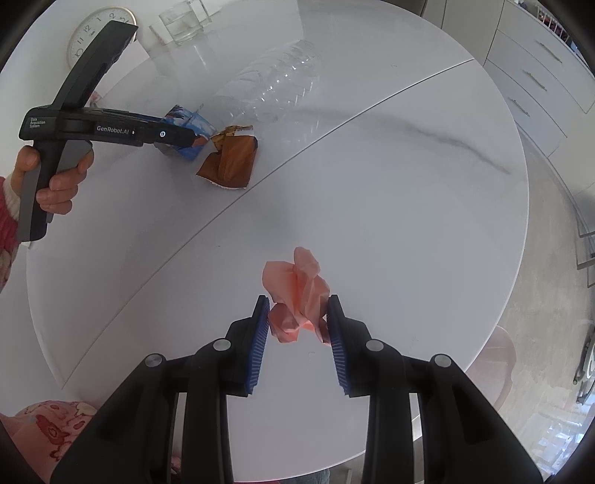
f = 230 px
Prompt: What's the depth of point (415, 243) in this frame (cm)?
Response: About 16.5 cm.

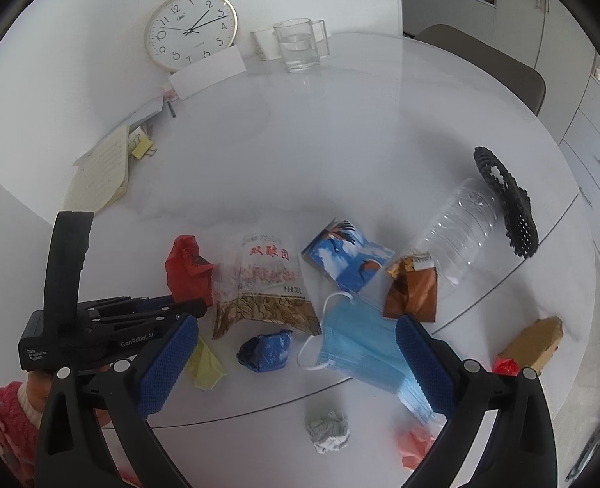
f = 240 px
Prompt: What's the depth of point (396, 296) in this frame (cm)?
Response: About 20.3 cm.

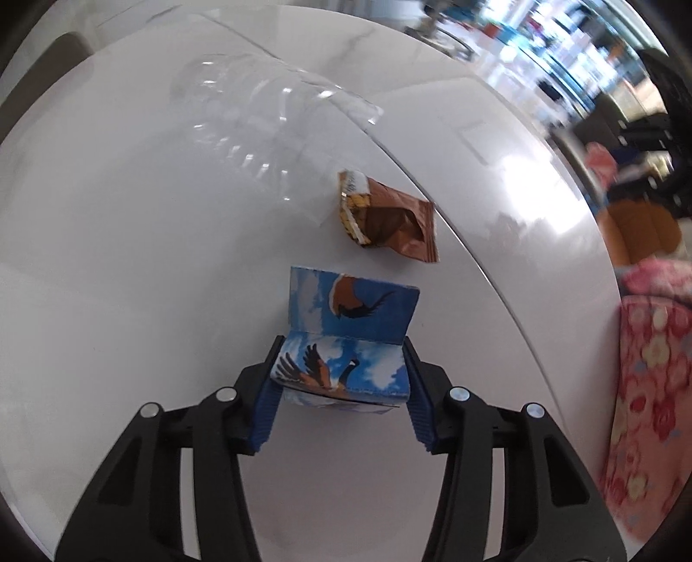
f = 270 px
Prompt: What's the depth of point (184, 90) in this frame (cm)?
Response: About 15.1 cm.

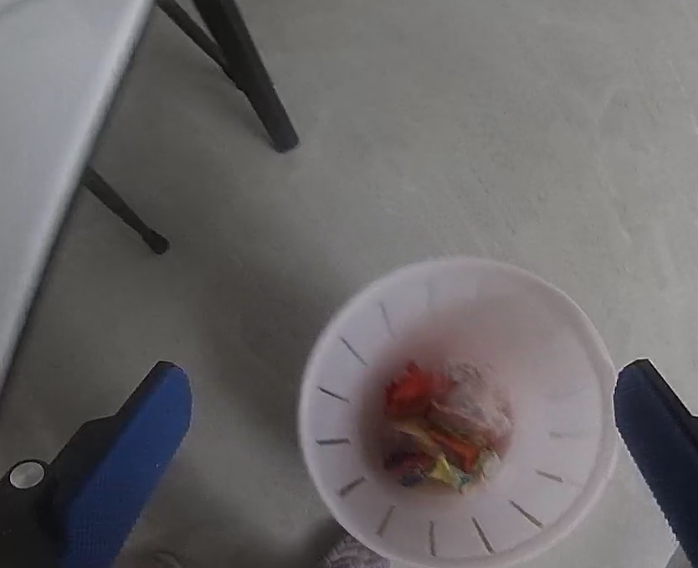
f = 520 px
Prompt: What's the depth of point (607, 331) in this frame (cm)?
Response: About 87.6 cm.

